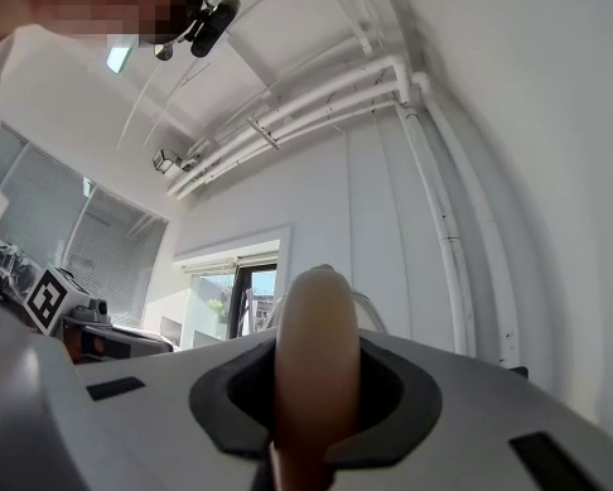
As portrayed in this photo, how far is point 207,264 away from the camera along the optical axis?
229.4 cm

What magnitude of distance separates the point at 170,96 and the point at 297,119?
2065mm

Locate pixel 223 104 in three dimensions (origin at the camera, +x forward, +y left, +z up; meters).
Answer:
(2.158, 1.180, 1.917)

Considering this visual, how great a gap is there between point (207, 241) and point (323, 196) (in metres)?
1.548

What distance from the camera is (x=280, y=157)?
6.317ft

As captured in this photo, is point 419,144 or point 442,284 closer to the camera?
point 442,284

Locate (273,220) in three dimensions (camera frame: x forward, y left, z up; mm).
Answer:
(1627, 289, 215)

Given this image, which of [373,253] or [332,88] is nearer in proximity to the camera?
[373,253]

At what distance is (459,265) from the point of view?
706 mm

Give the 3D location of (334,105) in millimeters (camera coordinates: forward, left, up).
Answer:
(1314, -214, 1137)

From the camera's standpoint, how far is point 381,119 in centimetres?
134.2

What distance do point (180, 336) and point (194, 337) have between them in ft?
1.244

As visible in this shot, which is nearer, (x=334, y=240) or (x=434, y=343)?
(x=434, y=343)

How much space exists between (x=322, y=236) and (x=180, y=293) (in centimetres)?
250.9

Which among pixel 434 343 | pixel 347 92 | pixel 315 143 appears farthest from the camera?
pixel 315 143

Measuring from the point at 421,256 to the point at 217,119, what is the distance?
3103 mm

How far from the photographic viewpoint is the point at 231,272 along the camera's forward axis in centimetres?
206.2

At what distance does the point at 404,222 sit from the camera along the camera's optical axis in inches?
39.47

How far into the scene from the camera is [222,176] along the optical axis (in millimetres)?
2632

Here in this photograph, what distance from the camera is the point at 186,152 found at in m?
2.819

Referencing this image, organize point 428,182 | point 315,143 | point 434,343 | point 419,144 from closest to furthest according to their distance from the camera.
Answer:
1. point 434,343
2. point 428,182
3. point 419,144
4. point 315,143

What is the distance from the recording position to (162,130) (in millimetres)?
2445

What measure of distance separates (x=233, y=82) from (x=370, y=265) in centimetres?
263.2
